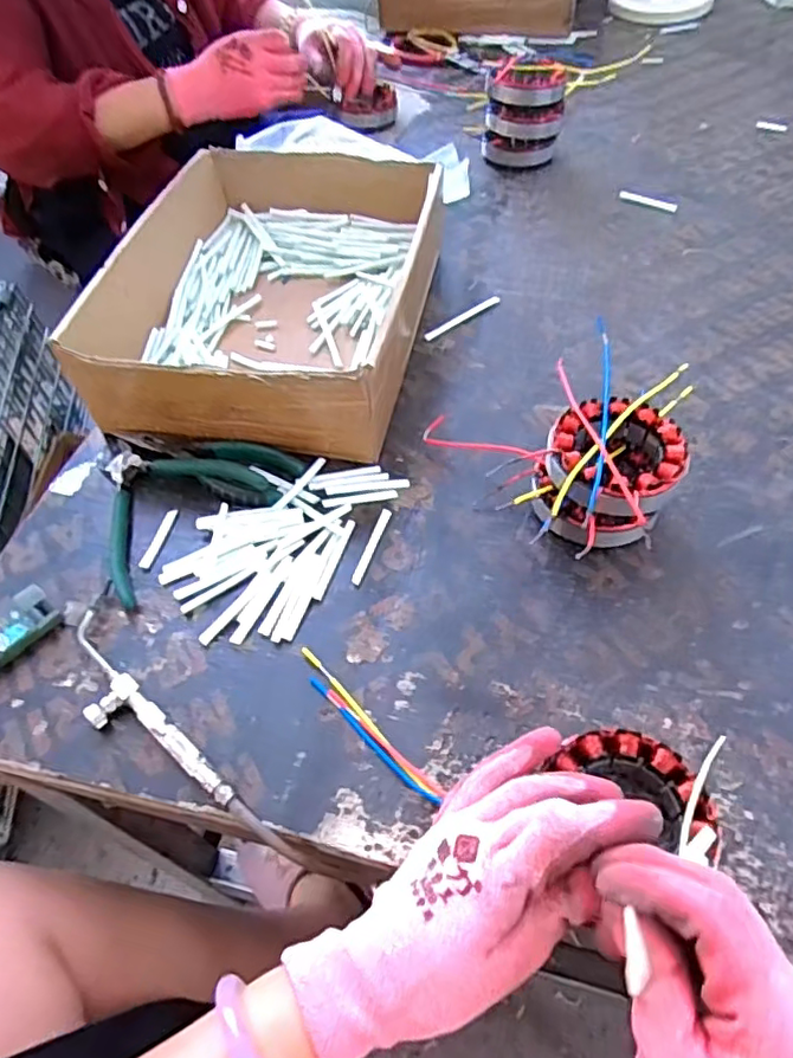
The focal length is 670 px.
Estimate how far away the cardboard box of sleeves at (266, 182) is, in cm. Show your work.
Endpoints: (56, 327), (420, 324)
Real span ≈ 31.9 cm
Span in the image = √((420 − 56)² + (327 − 324)²) = 364 px
Depth = focal length × real span ÷ span in the image = 670 × 31.9 ÷ 364 = 58.7 cm
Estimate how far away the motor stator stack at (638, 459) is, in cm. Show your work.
Endpoints: (533, 473), (688, 473)
Real span ≈ 10.5 cm
Span in the image = 688 − 533 = 155 px
Depth = focal length × real span ÷ span in the image = 670 × 10.5 ÷ 155 = 45.4 cm
